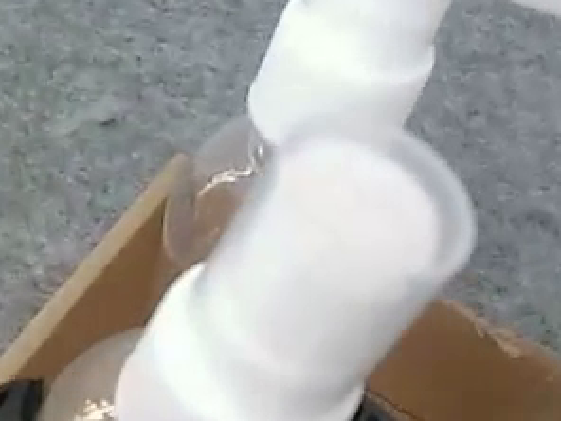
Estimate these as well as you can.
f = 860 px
(1) The spot at (491,93) farther than the spot at (118,8) by, in millimetres? Just the number.
Solution: 54
(2) How far is the spot at (18,164) from where the picture was taken, in millimetres? Just the number.
Solution: 267
(3) Are the camera and the spot at (461,65) separated by more than 580 millimetres?
Solution: nope
(4) What's the distance to the spot at (107,73) from the camera position, in millimetres? Just the number.
Solution: 298
(5) Check whether the distance from the camera to the spot at (107,46) is below 600 millimetres.
Solution: yep
